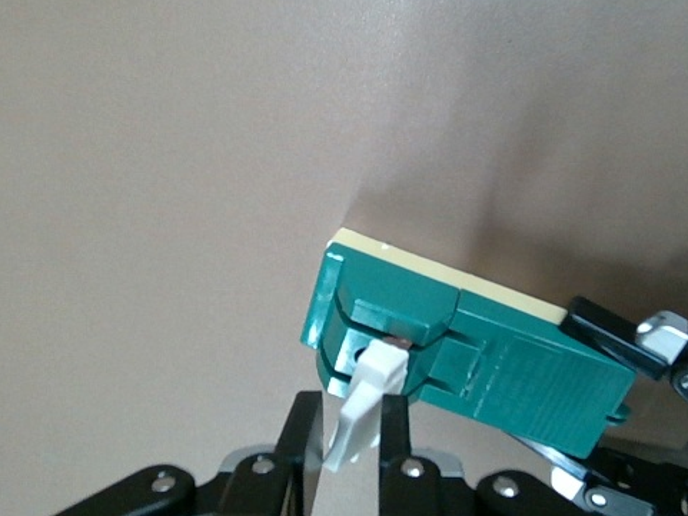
Query: Find which of the spot at <163, 362> and the spot at <306, 122> lies farther from the camera.
Result: The spot at <163, 362>
Query: If I drew a straight line from the spot at <306, 122> to the spot at <163, 362>, how long would it be?
Result: About 143 mm
Query: Along the camera's depth axis, how much farther is the spot at <119, 323> than the spot at <675, 217>?
Result: About 90 mm
Query: What's the camera depth reading for the spot at <521, 430>?
Result: About 204 mm
Query: What's the camera depth reading for the spot at <349, 212>?
Result: About 221 mm
